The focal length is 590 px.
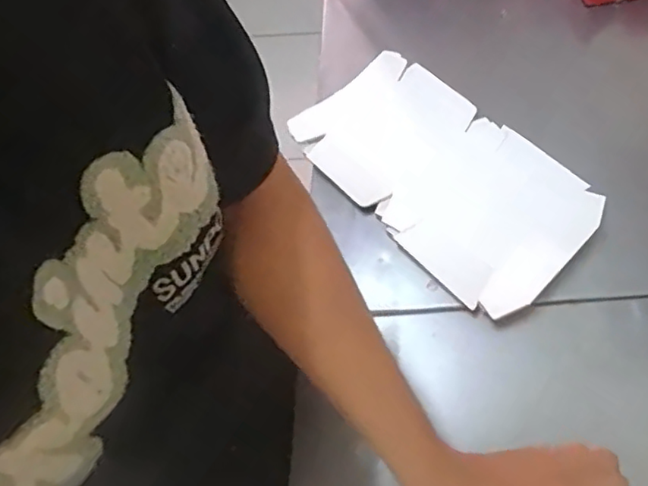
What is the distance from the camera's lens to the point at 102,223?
11.43 inches

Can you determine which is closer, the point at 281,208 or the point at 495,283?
the point at 281,208

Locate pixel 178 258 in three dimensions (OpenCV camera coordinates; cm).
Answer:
(-7.4, 0.6, 33.8)

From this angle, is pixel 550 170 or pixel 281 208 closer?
pixel 281 208

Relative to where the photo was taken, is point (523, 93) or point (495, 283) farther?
point (523, 93)

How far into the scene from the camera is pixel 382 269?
0.60 m

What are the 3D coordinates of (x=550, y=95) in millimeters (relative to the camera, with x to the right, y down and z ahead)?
(296, -192, 713)

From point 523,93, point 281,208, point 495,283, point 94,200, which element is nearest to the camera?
point 94,200

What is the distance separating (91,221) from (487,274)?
14.20 inches

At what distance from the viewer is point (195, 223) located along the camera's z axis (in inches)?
12.87

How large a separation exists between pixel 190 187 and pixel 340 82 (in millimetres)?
460

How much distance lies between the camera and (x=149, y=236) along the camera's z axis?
315 millimetres

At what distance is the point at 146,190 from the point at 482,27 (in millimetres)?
616

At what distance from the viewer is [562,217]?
0.53 meters

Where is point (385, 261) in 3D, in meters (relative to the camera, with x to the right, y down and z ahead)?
(0.065, 0.017, 0.599)

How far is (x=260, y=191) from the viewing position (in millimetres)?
405

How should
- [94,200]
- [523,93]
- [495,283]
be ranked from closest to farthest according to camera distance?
[94,200] → [495,283] → [523,93]

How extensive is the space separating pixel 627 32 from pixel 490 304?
0.44m

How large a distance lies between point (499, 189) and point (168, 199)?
0.37m

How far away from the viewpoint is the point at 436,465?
399 millimetres

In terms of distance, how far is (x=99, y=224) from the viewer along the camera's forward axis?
289 mm

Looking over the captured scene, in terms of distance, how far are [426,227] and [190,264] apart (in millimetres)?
293

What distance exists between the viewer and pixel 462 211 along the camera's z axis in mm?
579
